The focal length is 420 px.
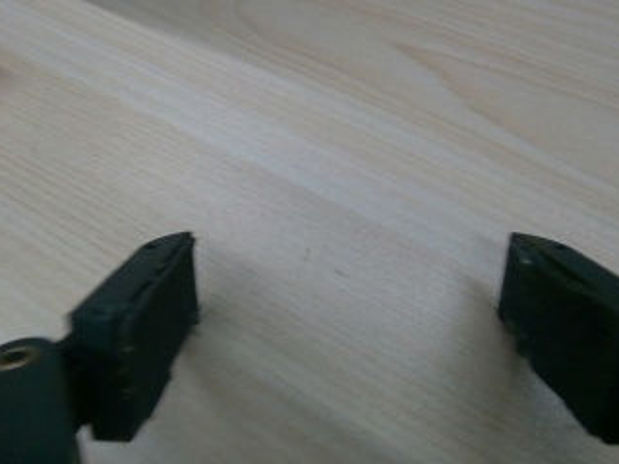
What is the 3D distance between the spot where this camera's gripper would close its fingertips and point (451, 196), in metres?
0.04

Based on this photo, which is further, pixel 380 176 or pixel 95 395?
pixel 380 176

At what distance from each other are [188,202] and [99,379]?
0.07 meters

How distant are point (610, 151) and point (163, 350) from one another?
0.14 m

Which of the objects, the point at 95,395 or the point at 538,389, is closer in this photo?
the point at 95,395

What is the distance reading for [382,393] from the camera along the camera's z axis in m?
0.10

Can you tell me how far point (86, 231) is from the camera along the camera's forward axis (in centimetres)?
11.7

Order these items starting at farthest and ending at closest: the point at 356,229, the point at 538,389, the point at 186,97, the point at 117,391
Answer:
the point at 186,97
the point at 356,229
the point at 538,389
the point at 117,391

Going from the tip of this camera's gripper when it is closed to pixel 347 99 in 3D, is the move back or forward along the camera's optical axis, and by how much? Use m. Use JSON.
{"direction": "forward", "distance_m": 0.026}

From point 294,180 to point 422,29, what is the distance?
0.08 m

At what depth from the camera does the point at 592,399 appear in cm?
6.4

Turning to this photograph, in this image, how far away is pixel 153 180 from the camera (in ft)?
0.41

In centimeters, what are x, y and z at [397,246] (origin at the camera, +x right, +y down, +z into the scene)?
(2.4, 0.4, 11.3)

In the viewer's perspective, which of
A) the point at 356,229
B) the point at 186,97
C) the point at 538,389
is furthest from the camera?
the point at 186,97

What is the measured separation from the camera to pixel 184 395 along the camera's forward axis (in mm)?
96

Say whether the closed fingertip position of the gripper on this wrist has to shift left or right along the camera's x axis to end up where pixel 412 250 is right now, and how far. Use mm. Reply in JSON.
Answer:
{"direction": "right", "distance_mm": 18}

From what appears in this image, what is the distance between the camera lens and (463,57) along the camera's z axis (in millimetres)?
147

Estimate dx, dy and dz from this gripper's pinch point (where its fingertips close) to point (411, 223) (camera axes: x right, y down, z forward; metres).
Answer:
(0.019, -0.009, 0.004)

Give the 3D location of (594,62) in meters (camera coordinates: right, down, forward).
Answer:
(0.099, -0.059, 0.145)

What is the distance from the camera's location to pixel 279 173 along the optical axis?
0.12 meters

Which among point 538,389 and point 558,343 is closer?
point 558,343

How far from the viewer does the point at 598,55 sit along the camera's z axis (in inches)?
5.79

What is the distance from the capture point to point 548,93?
0.14m

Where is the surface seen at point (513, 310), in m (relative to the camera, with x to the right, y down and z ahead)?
(0.041, 0.016, 0.084)

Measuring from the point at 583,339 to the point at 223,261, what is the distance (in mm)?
81

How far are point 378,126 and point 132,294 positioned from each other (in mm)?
94

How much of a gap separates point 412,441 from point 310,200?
0.07m
